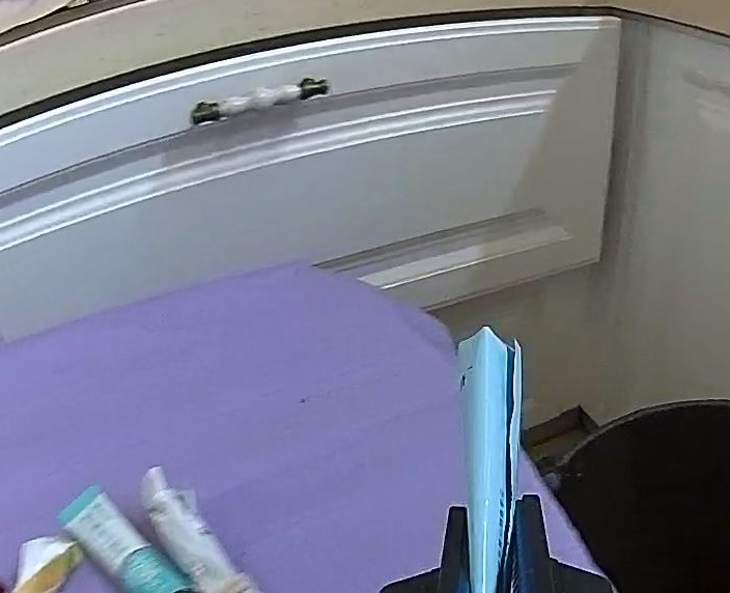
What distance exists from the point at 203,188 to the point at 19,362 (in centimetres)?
25.3

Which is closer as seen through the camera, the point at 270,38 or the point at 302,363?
the point at 302,363

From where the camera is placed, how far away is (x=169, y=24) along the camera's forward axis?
50.3cm

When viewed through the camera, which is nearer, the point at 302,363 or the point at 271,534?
the point at 271,534

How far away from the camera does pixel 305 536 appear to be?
8.80 inches

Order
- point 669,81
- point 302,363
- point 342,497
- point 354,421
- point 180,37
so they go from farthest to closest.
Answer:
1. point 669,81
2. point 180,37
3. point 302,363
4. point 354,421
5. point 342,497

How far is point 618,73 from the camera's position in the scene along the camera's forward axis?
0.662 metres

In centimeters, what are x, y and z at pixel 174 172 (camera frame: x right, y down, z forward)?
(-17.0, -11.0, 53.7)

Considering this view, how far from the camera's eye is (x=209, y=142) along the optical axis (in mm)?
537

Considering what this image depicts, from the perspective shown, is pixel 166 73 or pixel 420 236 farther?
pixel 420 236

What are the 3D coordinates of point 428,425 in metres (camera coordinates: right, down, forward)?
(0.027, 0.055, 0.265)

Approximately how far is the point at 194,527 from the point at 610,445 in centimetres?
25.0

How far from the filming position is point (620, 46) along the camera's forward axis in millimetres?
644

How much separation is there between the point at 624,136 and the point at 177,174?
0.499m

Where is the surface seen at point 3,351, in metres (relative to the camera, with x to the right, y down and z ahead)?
(-0.232, 0.027, 0.356)

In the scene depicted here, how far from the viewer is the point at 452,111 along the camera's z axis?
1.966 feet

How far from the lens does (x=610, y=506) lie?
35.5 centimetres

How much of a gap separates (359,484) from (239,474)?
0.052 metres

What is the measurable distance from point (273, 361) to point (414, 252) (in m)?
0.369

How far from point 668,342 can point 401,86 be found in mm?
446

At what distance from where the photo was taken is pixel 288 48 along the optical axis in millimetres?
526

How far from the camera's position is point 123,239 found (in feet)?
1.789

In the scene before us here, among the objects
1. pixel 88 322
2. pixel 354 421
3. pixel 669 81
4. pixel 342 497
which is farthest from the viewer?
pixel 669 81
